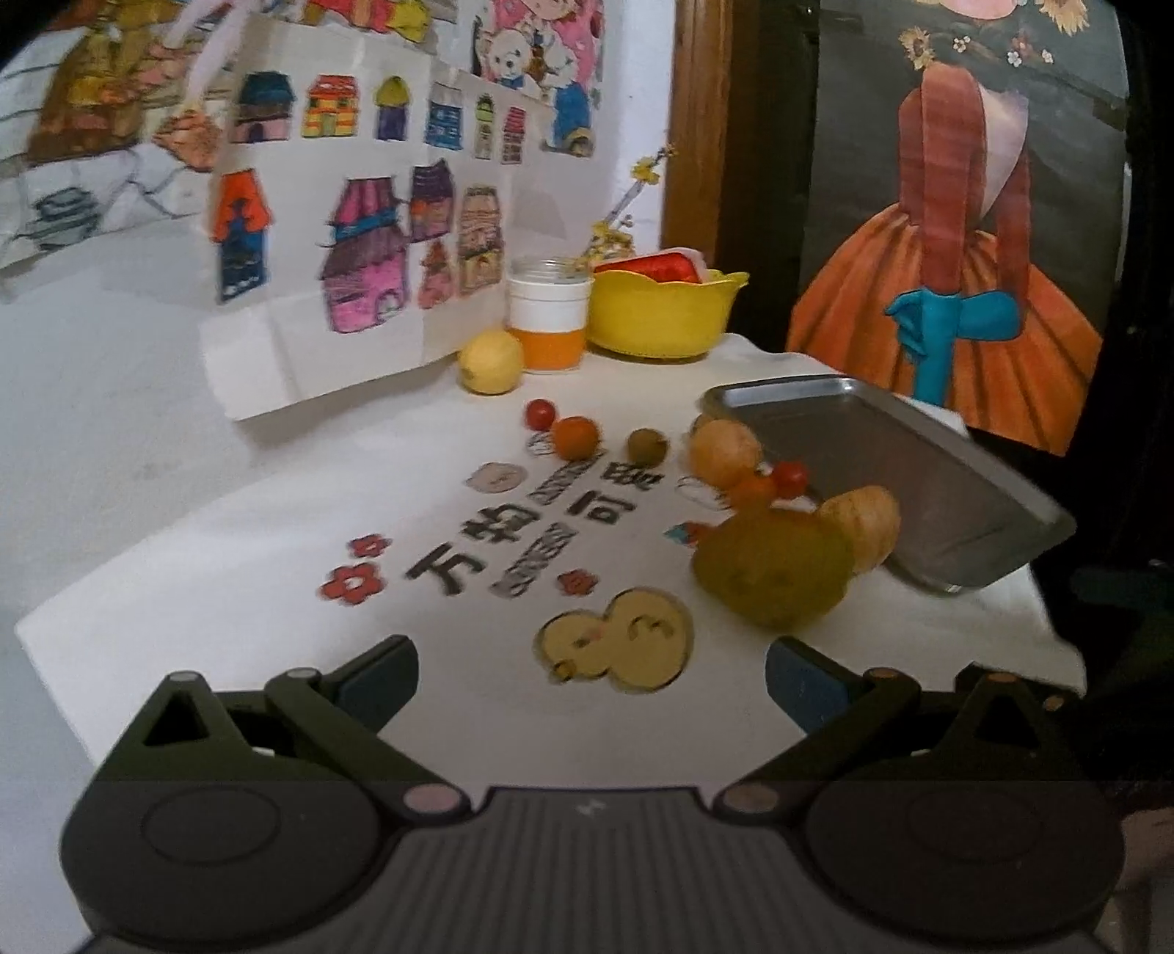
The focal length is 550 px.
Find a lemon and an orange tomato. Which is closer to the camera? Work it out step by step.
Lemon: at (491, 359), depth ~ 43.2 cm
Orange tomato: at (572, 435), depth ~ 35.2 cm
Comparison: 35.2 < 43.2
Closer: orange tomato
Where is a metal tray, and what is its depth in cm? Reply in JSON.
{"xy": [976, 521], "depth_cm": 31.7}
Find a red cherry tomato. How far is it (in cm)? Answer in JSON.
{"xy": [540, 412], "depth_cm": 39.2}
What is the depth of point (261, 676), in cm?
17.9
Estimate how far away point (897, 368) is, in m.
0.805
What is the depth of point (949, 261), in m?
0.679
